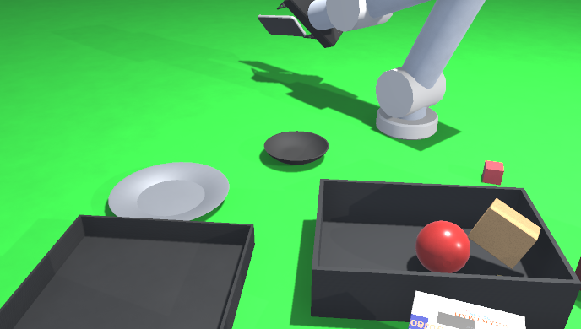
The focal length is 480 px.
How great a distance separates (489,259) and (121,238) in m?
0.530

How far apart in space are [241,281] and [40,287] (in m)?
0.252

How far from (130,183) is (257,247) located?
27.4cm

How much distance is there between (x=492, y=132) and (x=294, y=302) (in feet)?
2.152

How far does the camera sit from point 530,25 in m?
1.874

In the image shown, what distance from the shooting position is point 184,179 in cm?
85.5

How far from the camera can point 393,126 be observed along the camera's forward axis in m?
0.990

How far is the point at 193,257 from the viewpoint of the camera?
674 millimetres

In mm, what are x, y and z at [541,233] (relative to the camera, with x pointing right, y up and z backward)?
(327, -90, -610)

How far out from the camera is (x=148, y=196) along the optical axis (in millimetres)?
810

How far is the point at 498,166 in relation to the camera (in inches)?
32.83

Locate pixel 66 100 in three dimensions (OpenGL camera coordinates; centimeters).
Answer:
(-54.3, 15.5, -118.8)

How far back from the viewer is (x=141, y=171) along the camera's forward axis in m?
0.857

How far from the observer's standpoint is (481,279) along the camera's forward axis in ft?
1.733

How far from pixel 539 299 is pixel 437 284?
11.8 cm

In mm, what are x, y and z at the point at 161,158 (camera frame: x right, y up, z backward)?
(-247, 12, -933)

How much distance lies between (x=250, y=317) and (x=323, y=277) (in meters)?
0.107

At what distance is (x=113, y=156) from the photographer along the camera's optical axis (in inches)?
37.00
